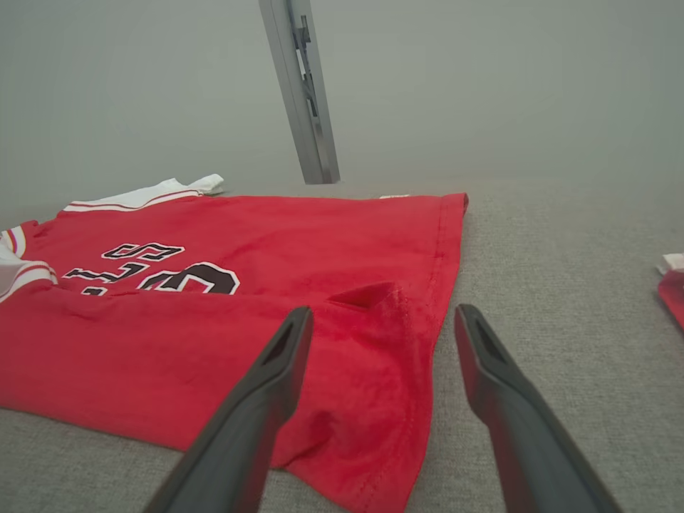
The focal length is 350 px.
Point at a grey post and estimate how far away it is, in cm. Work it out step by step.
Location: (301, 93)
Edges: (281, 94), (324, 86)
Size in pixels = sqrt((324 - 281)^2 + (94 - 86)^2) = 44 px
Real size: about 7.6 cm
Distance = focal length * real size / size in pixels = 350 * 7.6 / 44 = 60.5 cm
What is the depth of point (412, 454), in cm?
13.4
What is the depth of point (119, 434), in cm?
16.1
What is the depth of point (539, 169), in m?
0.62
